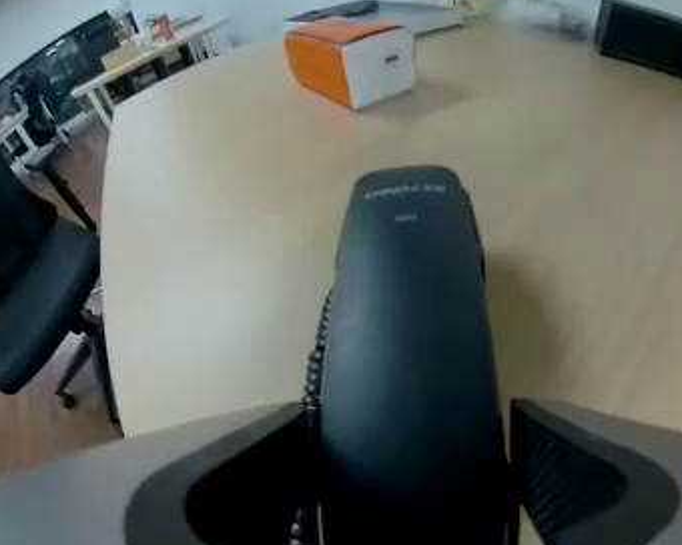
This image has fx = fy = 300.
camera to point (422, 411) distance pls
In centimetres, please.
about 9.0 centimetres
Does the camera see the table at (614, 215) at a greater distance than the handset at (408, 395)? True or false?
true
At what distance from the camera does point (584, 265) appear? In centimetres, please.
about 12.4 centimetres
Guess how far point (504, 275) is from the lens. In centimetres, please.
about 13.4 centimetres
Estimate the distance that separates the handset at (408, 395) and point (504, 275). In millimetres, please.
about 82 millimetres
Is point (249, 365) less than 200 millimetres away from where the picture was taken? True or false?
true
